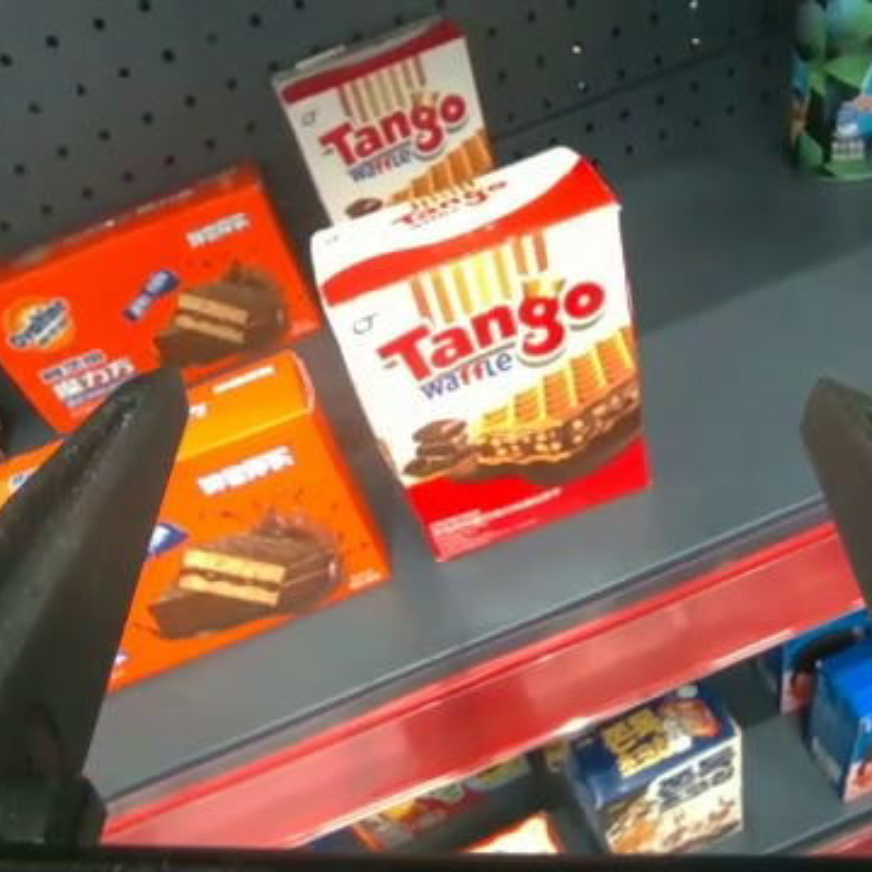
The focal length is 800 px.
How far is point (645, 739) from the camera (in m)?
0.521
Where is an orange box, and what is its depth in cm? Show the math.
Location: (175, 270)
Endpoints: (0, 361), (288, 245)
Size in the image = √((288 − 0)² + (361 − 245)²) = 310 px
Physical size ≈ 17.5 cm
Distance from the camera = focal length × physical size / size in the image = 800 × 17.5 / 310 = 45.2 cm
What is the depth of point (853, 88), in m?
0.422
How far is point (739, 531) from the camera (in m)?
0.312
